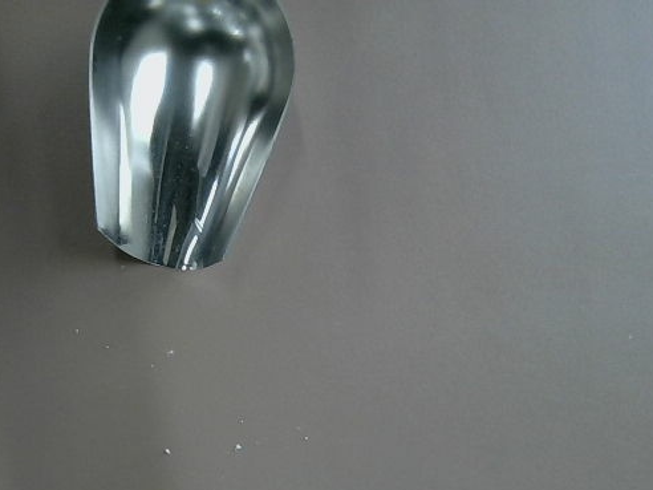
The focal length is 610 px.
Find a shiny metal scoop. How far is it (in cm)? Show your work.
Location: (191, 76)
Endpoints: (92, 134), (275, 134)
Size in the image = 275 - 92 = 183 px
Physical size ~ 9.0 cm
Distance from the camera = focal length * physical size / size in the image = 610 * 9.0 / 183 = 30.0 cm
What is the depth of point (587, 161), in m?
0.328
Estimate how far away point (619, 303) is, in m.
0.333
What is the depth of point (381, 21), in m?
0.324
